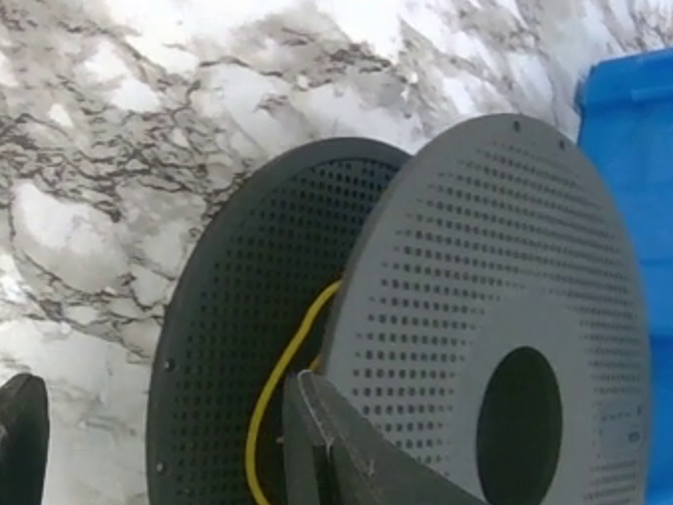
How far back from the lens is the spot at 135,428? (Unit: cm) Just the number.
24.1
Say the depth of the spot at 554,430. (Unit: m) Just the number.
0.300
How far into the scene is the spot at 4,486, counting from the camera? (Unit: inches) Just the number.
4.2
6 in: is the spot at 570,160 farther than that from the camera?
yes
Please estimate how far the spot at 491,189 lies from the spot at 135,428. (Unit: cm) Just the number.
12.5
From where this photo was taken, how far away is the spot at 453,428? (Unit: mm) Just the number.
246
